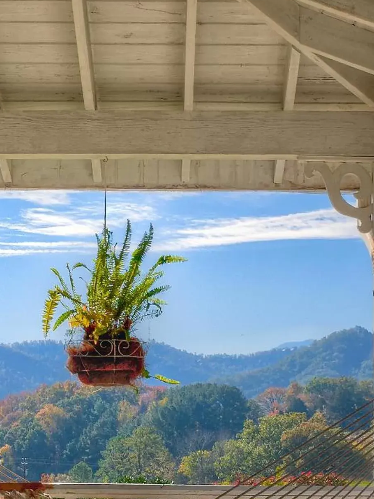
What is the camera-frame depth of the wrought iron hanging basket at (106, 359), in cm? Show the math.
Edge pixels: (66, 364), (145, 361)
Real span across the line of sight ≈ 30.6 cm
Apparent span = √((145 - 66)² + (364 - 361)²) = 79 px
Focal length ≈ 950 px
Distance from the camera = focal length × real span / apparent span = 950 × 30.6 / 79 = 368.0 cm
